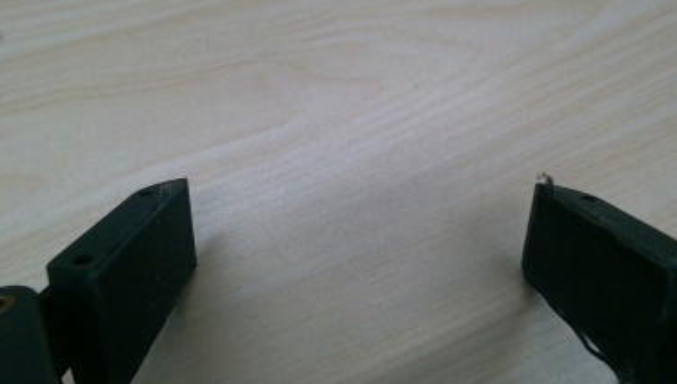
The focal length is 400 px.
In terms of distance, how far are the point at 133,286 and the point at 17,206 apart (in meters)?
0.069

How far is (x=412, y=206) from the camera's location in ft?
0.366

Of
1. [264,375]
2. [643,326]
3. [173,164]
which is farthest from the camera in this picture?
[173,164]

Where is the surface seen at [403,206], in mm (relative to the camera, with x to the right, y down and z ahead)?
(18, 4, 112)

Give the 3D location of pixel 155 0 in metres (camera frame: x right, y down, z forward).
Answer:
(-0.070, -0.073, 0.146)

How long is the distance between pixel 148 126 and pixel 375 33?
8.4 centimetres

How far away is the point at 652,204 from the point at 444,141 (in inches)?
2.36

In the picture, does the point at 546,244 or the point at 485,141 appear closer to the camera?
the point at 546,244

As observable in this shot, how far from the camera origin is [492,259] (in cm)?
10.6

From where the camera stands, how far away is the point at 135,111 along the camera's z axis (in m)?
0.123

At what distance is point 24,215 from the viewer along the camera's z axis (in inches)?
4.18

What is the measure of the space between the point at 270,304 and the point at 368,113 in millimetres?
65

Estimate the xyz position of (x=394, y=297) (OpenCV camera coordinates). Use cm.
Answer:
(1.4, 2.6, 10.1)

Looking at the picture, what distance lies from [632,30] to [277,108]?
133 mm

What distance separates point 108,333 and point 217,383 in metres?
0.037

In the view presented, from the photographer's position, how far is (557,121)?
0.416 ft

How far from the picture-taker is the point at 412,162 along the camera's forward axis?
118 millimetres

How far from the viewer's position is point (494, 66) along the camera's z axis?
0.447 feet

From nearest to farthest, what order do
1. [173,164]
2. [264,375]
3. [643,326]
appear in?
[643,326] < [264,375] < [173,164]

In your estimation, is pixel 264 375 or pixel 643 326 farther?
pixel 264 375

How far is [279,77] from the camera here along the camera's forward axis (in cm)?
13.0

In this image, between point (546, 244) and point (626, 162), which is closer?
point (546, 244)

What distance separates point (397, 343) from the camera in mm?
96
